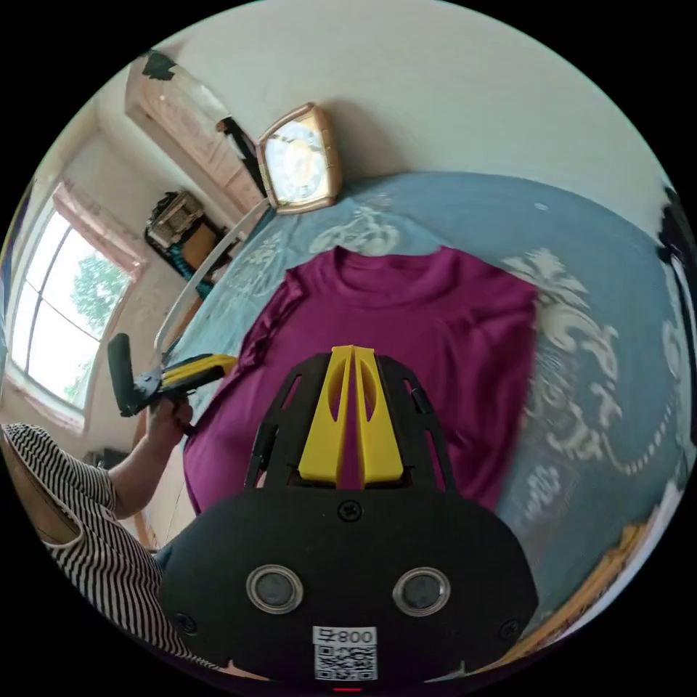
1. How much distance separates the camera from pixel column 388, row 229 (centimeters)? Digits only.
38
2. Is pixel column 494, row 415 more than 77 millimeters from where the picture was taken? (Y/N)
Y
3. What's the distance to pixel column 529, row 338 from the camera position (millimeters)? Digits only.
186
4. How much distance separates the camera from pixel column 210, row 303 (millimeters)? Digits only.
685
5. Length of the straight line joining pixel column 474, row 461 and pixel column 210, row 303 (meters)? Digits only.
0.91
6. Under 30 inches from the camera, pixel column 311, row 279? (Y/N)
Y
